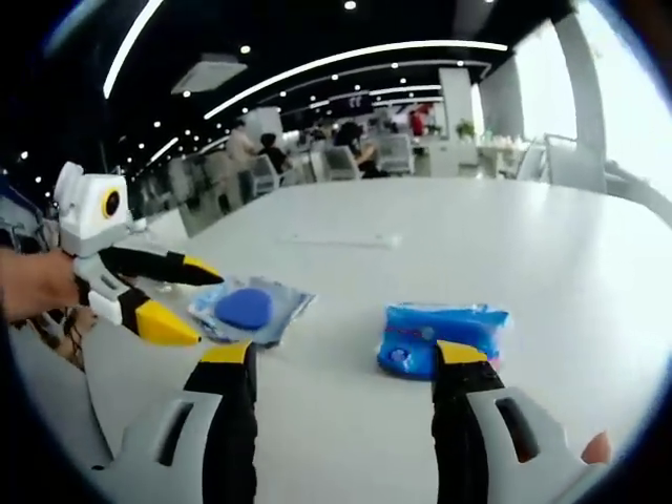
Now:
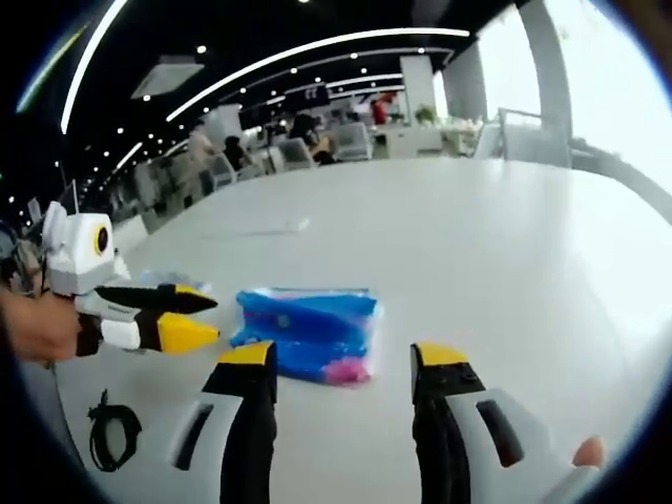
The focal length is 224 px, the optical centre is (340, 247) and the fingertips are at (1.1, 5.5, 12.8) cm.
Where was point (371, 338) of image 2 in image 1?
[499, 346]
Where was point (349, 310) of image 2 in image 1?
[487, 322]
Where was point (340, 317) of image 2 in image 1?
[482, 327]
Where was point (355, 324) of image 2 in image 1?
[490, 334]
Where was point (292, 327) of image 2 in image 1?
[434, 337]
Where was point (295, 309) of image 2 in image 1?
[437, 321]
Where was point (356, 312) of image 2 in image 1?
[492, 323]
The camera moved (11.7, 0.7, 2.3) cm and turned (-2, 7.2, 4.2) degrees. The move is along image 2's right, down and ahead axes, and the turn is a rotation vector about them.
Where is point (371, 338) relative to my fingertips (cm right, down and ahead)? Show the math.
Match in image 1: (499, 346)
Lens distortion: too large to triangulate
Depth ≈ 18.7 cm
Right of the camera ≈ 2.8 cm
Down from the camera ≈ 8.1 cm
Offset = (right, down, depth) - fingertips = (2.8, 8.1, 18.7) - (1.1, 5.5, 12.8) = (1.7, 2.6, 5.9) cm
Between the fingers? no
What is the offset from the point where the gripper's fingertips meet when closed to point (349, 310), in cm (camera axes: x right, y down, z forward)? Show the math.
Match in image 1: (487, 322)
Lens distortion: too large to triangulate
Depth ≈ 17.2 cm
Right of the camera ≈ 0.7 cm
Down from the camera ≈ 5.0 cm
Offset = (right, down, depth) - fingertips = (0.7, 5.0, 17.2) - (1.1, 5.5, 12.8) = (-0.4, -0.5, 4.4) cm
Between the fingers? no
